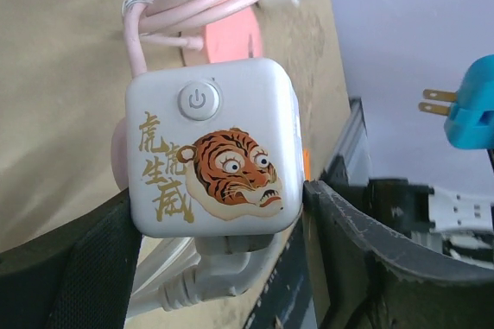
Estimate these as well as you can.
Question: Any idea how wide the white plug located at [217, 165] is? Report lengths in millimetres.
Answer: ~55 mm.

